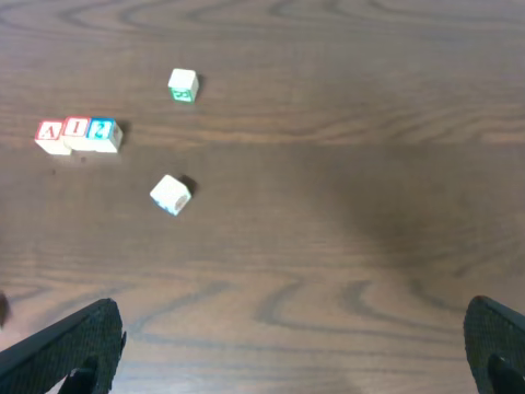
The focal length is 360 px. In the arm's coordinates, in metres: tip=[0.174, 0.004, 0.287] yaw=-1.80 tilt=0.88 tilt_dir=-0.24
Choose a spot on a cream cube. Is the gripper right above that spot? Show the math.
Cream cube: at (171, 193)
Where the gripper would land: (283, 357)
Gap right in the picture ≈ -0.131 m
Gap up in the picture ≈ 0.168 m
Picture right, in the arm's axes = (cos(yaw), sin(yaw)) = (cos(-1.80), sin(-1.80)) = (-0.227, -0.974)
Picture up, in the arm's axes = (-sin(yaw), cos(yaw)) = (0.974, -0.227)
Move = gap right × picture right + gap up × picture up = -0.131 × (-0.227, -0.974) + 0.168 × (0.974, -0.227) = (0.193, 0.089) m
New position = tip + move = (0.174, 0.004) + (0.193, 0.089) = (0.367, 0.093) m
Distance to move = √(0.193² + 0.089²) = 0.213 m
Lined up (within 0.02 m)? 0.213 ≥ 0.02, so no
